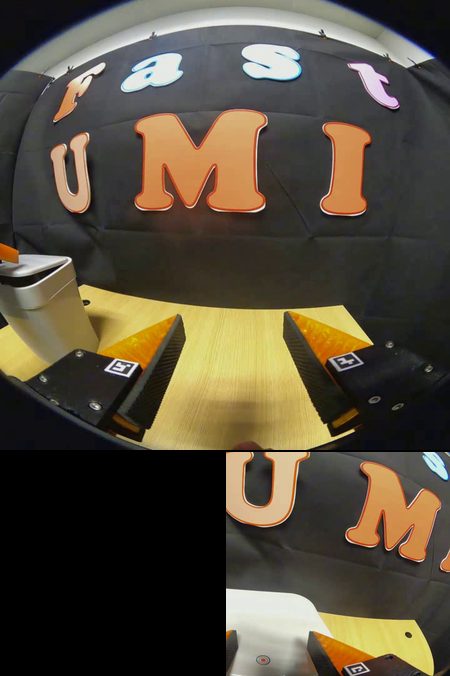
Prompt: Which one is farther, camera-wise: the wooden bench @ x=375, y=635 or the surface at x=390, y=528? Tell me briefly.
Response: the wooden bench @ x=375, y=635

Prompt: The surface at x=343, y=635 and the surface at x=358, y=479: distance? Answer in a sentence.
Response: It comes to 68.1 centimeters.

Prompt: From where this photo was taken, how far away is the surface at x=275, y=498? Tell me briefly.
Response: Around 39.1 centimeters.

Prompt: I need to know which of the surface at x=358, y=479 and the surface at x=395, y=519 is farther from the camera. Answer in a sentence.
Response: I think the surface at x=395, y=519.

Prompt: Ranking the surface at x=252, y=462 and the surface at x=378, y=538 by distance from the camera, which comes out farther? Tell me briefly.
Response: Probably the surface at x=378, y=538.

